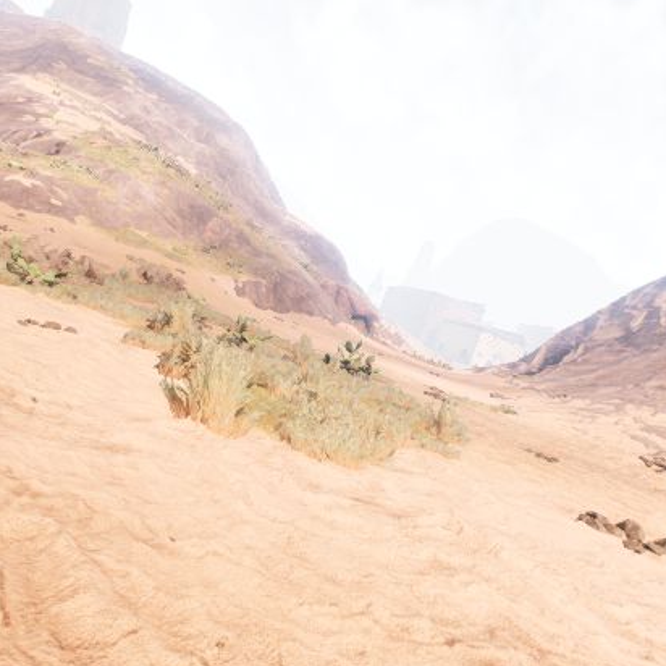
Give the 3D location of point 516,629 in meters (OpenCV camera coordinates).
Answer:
(0.63, 1.02, 1.81)

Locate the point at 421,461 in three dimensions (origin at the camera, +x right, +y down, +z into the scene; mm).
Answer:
(644, 954, 3860)

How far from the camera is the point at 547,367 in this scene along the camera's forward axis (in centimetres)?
2918

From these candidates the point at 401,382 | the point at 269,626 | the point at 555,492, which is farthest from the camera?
the point at 401,382

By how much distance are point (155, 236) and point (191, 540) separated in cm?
2126

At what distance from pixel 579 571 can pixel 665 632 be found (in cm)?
46

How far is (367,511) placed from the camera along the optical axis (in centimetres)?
243

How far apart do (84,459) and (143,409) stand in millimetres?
897

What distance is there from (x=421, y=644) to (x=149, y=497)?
100 cm

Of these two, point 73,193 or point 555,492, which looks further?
point 73,193

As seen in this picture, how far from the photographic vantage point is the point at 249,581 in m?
1.45

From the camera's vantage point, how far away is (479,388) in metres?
21.5

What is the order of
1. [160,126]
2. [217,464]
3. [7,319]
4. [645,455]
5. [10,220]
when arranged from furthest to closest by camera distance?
[160,126] > [10,220] > [645,455] > [7,319] > [217,464]

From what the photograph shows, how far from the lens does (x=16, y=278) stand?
5.57m

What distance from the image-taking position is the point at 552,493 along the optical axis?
14.9 ft

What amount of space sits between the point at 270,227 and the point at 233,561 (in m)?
53.6

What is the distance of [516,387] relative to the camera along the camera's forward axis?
23.4 meters

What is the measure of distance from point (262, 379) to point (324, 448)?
1.73 meters

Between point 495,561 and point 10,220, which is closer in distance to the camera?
point 495,561

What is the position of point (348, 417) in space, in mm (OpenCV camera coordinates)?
(115, 688, 4179)

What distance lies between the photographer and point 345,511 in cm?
234

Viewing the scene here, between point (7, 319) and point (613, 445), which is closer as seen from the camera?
point (7, 319)

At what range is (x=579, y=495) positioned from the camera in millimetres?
4879
